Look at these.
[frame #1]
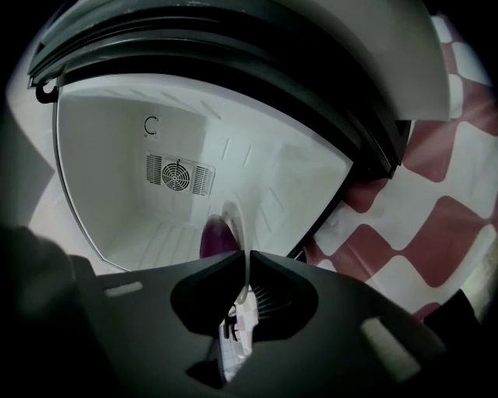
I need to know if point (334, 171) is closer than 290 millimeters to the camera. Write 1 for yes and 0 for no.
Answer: 1
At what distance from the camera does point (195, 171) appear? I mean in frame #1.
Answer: Roughly 307 millimeters
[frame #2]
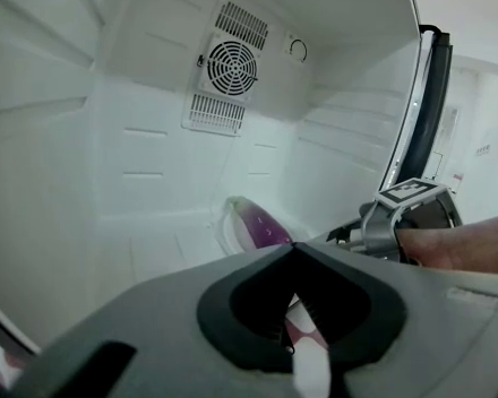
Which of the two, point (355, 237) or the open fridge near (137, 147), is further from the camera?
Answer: The open fridge near (137, 147)
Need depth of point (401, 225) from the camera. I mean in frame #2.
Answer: Roughly 131 millimeters
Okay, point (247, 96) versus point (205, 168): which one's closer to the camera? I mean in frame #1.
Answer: Point (247, 96)
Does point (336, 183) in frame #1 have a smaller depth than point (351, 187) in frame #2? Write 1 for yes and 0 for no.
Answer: 1
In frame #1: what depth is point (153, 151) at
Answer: Roughly 255 millimeters
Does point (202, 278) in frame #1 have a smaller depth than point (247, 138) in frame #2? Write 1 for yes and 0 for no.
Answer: 1
